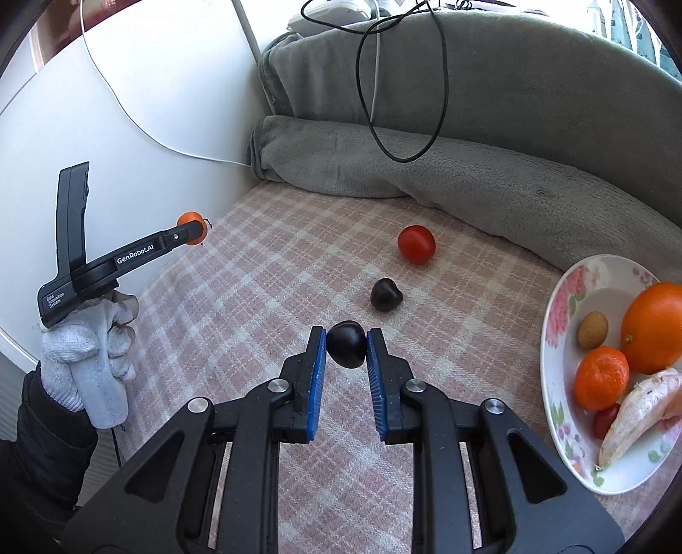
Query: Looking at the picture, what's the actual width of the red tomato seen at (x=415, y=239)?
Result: roughly 3.3cm
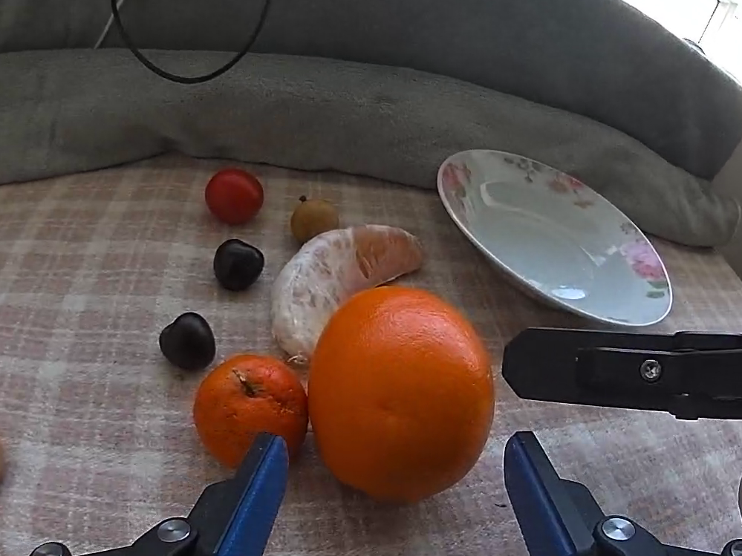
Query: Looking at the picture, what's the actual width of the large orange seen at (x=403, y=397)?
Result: roughly 5.8cm
